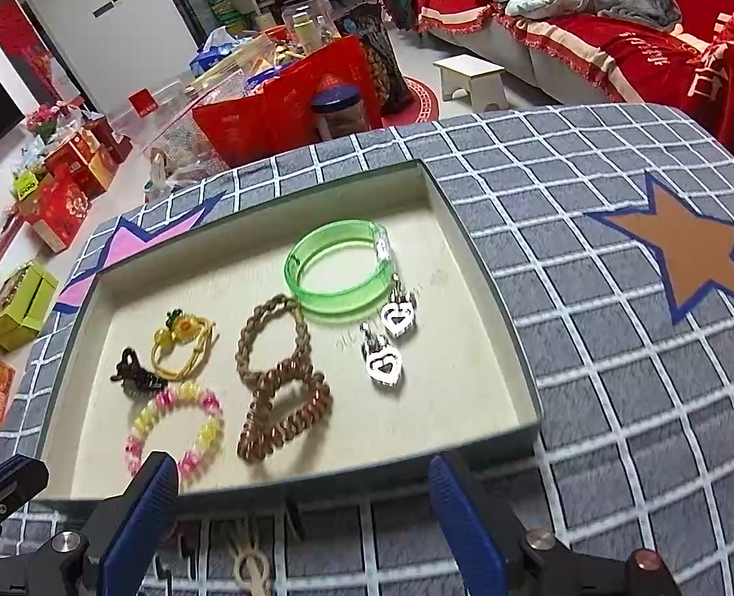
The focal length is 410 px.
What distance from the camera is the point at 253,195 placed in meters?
0.39

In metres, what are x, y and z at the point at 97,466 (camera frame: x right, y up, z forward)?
(-0.177, -0.109, 0.213)

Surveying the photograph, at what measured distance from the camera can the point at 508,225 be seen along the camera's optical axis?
275 millimetres

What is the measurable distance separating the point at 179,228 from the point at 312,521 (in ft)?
1.07

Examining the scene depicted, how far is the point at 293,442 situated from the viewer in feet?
0.65

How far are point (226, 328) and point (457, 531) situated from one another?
0.22 m

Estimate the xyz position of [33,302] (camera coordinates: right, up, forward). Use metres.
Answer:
(-1.425, 0.033, 1.354)

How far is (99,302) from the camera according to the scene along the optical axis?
303 mm

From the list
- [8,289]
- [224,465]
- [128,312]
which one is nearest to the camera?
[224,465]

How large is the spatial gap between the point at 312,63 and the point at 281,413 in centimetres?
68.8

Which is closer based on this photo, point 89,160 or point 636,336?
point 636,336

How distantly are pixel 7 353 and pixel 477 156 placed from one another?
77.47 inches

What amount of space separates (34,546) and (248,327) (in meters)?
0.23

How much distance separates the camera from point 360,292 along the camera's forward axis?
9.59 inches

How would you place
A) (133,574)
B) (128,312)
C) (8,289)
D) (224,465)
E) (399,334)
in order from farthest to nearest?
(8,289), (128,312), (399,334), (224,465), (133,574)

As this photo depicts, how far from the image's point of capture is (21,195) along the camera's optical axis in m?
1.79

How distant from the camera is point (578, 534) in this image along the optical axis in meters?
0.14

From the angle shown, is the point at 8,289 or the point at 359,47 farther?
the point at 8,289

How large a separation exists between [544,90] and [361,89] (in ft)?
3.13

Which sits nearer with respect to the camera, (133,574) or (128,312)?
(133,574)

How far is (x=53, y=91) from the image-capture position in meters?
2.37

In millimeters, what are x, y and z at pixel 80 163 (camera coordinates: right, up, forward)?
(-1659, 886, 1941)

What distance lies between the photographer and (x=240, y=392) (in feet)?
0.74
